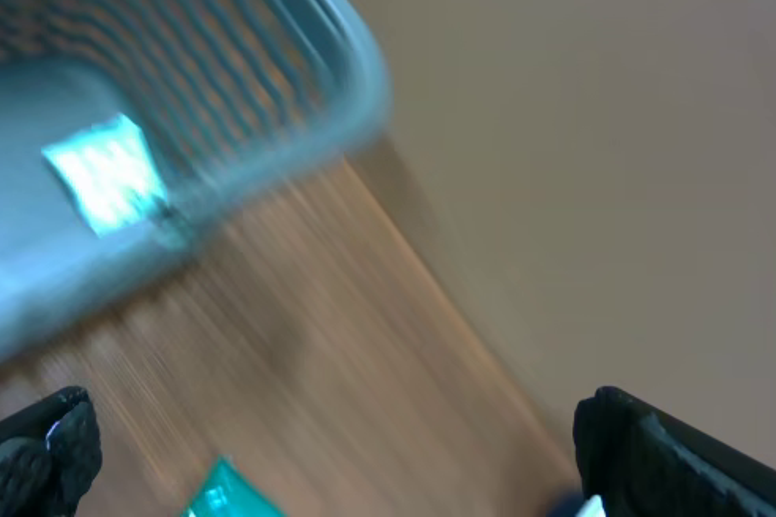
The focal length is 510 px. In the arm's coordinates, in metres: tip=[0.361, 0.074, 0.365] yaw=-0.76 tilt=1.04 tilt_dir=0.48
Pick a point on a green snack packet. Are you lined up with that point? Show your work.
Green snack packet: at (234, 487)
Going straight down, the gripper lands at: (95, 483)
Offset right in the picture ≈ 0.105 m
Offset up in the picture ≈ 0.000 m
Picture right, in the arm's axes = (cos(yaw), sin(yaw)) = (cos(-0.76), sin(-0.76)) = (0.725, -0.689)
Picture up, in the arm's axes = (-sin(yaw), cos(yaw)) = (0.689, 0.725)
Move = offset right · picture right + offset up · picture up = 0.105 · (0.725, -0.689) + 0.000 · (0.689, 0.725) = (0.076, -0.072) m
Target = tip + move = (0.361, 0.074) + (0.076, -0.072) = (0.437, 0.002) m
Distance to move = √(0.076² + (-0.072)²) = 0.105 m
Lined up (within 0.02 m)? 0.105 ≥ 0.02, so no
